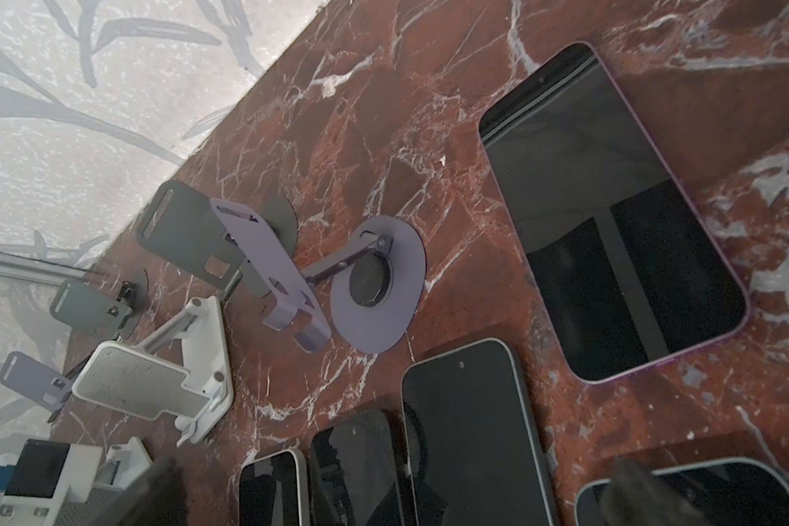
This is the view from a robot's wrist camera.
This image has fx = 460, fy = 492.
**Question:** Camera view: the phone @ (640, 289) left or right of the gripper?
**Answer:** Right, as far as I can tell.

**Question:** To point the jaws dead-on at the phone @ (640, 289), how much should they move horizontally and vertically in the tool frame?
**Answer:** It's 10.0 cm right and 2.0 cm down in the gripper's frame.

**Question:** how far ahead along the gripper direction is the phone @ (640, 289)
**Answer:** 9.4 cm from the fingertips.

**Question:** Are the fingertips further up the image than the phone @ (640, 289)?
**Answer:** No.

